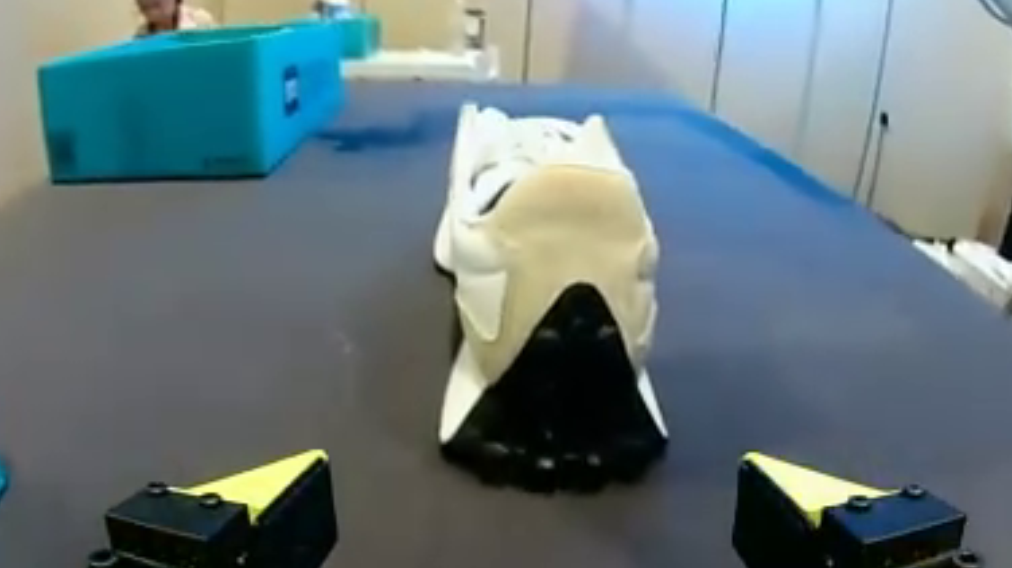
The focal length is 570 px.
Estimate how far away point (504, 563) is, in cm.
17.4
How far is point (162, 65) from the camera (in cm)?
45.4
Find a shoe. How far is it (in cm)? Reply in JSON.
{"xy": [547, 240], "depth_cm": 18.4}
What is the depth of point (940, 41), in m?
2.009
